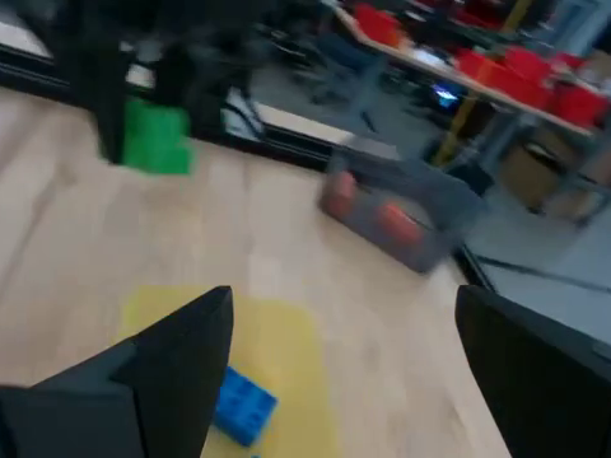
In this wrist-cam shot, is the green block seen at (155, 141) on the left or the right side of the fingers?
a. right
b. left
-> b. left
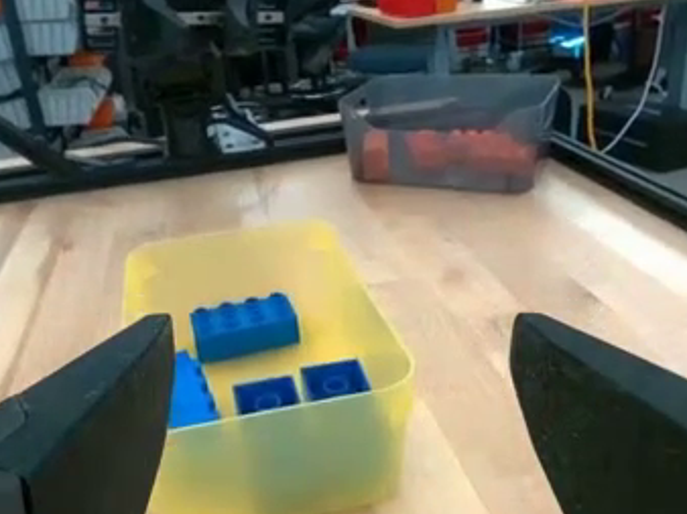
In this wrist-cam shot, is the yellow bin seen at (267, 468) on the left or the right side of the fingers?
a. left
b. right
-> a. left
